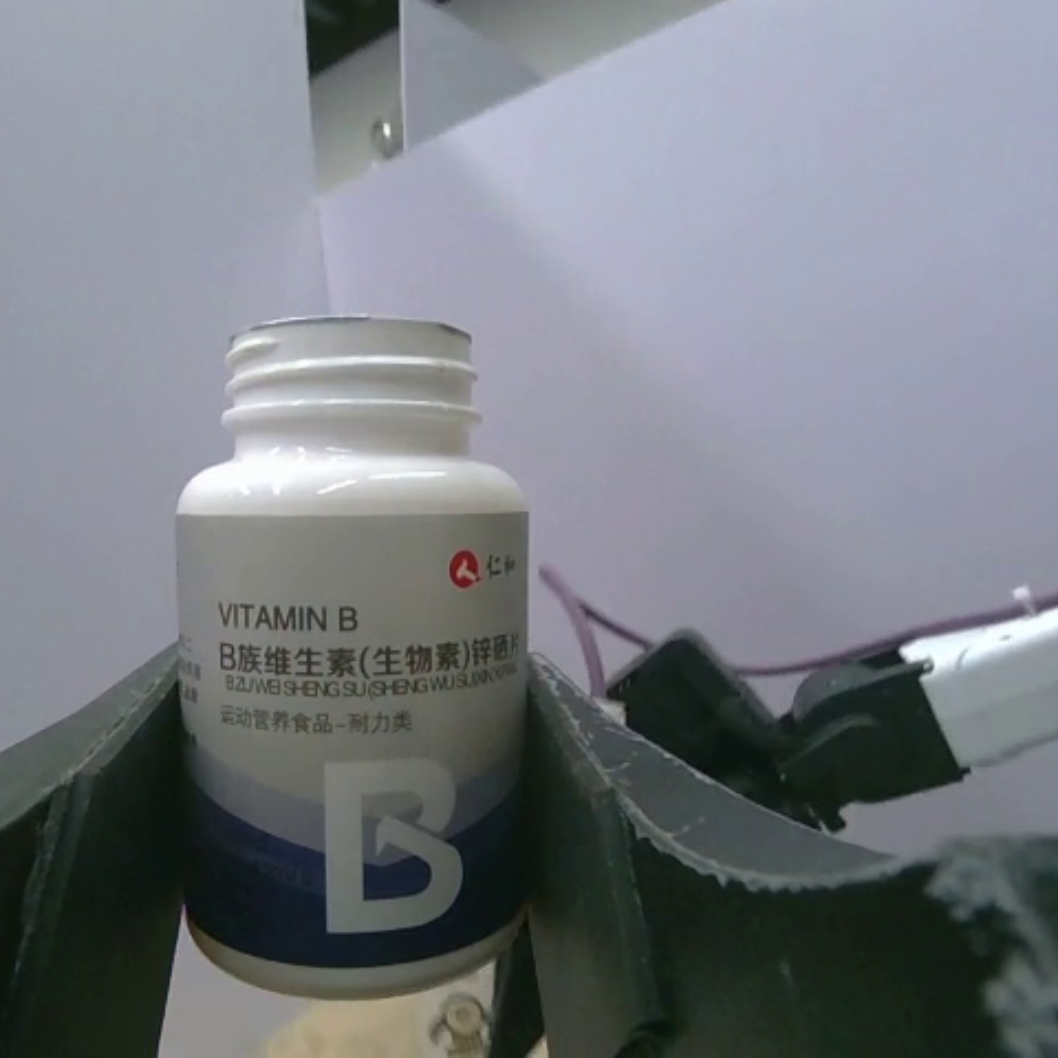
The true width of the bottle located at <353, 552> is 5 centimeters.
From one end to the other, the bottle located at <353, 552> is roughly 9 centimeters.
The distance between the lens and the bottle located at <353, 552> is 10 centimeters.
